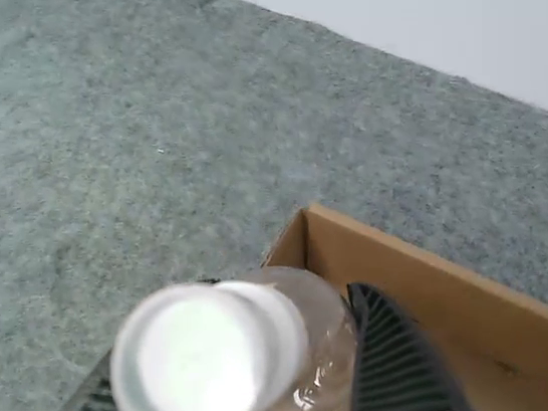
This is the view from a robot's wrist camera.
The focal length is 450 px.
Between pixel x=126, y=390 and pixel x=303, y=8, the one more in the foreground is pixel x=126, y=390.
The estimated depth of pixel x=23, y=145 from the camera is 33.1 cm.
Measured from the camera, the farther of pixel x=88, y=96 and pixel x=491, y=2 is pixel x=88, y=96.
